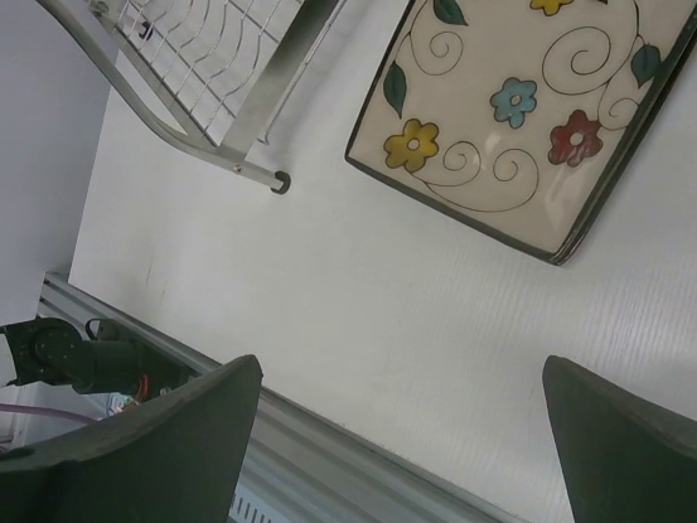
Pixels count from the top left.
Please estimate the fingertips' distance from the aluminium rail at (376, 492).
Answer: Roughly 29.9 cm
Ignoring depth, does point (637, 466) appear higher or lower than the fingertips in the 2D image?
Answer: Lower
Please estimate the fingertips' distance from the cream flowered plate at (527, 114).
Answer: Roughly 26.3 cm
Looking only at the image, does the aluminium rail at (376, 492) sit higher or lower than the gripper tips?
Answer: Lower
